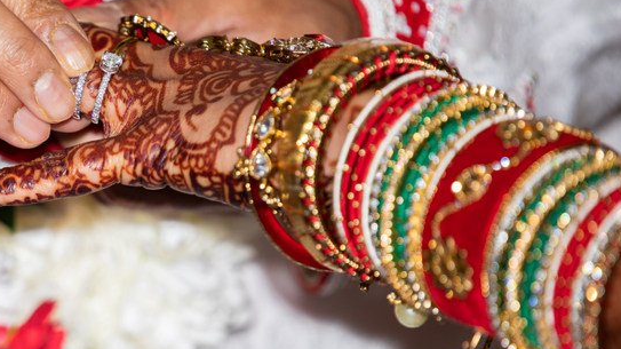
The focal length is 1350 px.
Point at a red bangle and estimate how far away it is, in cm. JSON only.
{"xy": [479, 216], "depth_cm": 36.0}
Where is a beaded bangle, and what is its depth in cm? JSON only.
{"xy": [317, 127], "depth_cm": 38.3}
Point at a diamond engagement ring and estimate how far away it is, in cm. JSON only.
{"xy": [108, 72], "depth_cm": 44.9}
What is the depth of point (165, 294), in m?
0.55
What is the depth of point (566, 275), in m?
0.35
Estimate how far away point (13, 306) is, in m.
0.52
